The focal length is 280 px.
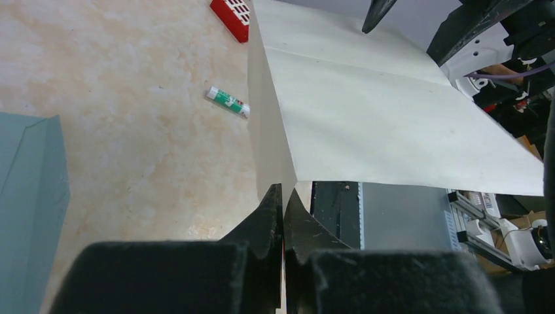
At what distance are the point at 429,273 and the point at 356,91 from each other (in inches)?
5.34

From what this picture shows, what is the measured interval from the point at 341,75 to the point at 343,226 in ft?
1.337

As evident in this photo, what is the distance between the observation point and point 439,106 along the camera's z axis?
16.3 cm

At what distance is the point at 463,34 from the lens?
0.198 metres

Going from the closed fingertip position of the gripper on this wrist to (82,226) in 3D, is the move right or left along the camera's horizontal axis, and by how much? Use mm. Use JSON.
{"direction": "left", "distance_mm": 210}

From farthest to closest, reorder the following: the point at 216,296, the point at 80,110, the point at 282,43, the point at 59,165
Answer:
the point at 80,110 > the point at 59,165 > the point at 282,43 > the point at 216,296

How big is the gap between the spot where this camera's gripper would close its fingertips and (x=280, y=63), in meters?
0.072

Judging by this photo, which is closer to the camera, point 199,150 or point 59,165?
point 59,165

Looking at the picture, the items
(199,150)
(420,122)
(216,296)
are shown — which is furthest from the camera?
(199,150)

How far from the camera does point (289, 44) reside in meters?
0.176

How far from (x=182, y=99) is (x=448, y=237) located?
0.741m

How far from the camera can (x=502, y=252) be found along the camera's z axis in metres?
0.854

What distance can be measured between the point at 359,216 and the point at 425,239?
0.775ft

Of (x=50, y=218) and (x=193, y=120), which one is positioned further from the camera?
(x=193, y=120)

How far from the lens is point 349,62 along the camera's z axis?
0.584ft

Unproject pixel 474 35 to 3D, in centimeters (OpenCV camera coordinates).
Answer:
(13.7, -8.6, 19.8)

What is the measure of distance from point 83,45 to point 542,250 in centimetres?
123.0

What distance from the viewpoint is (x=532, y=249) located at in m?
0.853

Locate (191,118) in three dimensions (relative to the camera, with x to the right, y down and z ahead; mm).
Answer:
(-139, -60, 433)

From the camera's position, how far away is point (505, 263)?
83.5 centimetres

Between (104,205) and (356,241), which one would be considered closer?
(104,205)

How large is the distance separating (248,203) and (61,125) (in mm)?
253

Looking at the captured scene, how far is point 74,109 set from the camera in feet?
1.111

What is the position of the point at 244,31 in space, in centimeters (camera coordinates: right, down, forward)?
(-7.5, -25.3, 56.6)

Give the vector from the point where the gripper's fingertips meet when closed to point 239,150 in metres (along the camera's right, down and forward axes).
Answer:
(-0.070, -0.031, 0.313)

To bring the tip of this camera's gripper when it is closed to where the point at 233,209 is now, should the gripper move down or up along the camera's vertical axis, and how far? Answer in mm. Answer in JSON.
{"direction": "down", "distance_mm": 57}

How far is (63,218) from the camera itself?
0.288m
